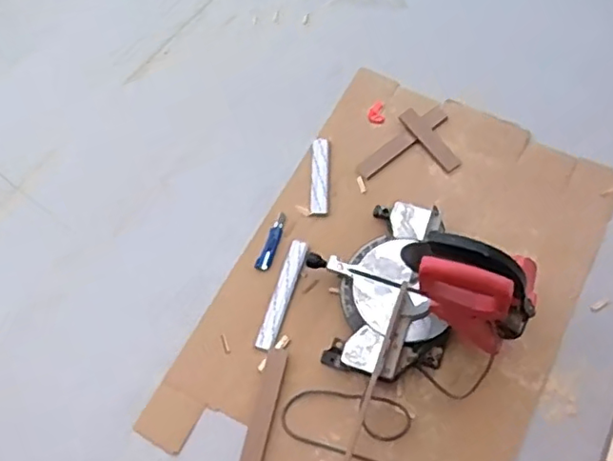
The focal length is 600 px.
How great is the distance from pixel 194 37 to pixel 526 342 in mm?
1211

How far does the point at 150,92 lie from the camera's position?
5.639 feet

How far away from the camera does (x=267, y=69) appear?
5.675 feet

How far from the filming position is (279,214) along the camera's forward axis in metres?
1.564

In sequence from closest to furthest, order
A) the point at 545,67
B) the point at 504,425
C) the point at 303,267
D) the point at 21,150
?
the point at 504,425, the point at 303,267, the point at 21,150, the point at 545,67

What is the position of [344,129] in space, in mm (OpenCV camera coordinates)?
(102, -274, 1635)

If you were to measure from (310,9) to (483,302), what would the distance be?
1.073 metres

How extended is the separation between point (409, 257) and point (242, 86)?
0.783 metres

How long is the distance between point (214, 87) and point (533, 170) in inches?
35.37

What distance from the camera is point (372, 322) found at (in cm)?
138.3

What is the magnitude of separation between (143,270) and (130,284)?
1.90 inches

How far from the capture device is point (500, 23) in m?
2.064

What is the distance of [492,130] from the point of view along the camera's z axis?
1599 millimetres

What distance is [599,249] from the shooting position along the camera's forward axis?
1.472 m

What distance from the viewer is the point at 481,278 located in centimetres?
104.8

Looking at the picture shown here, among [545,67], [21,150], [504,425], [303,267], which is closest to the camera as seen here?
[504,425]

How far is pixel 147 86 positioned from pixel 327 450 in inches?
43.30

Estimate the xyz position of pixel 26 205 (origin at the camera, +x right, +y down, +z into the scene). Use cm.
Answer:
(-74.7, -6.7, 160.9)

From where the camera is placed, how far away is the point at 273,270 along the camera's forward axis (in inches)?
59.49

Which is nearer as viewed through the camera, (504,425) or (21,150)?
(504,425)

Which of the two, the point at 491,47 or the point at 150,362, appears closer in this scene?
the point at 150,362

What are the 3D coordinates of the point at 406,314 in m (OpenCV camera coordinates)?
(0.227, 0.190, 1.365)
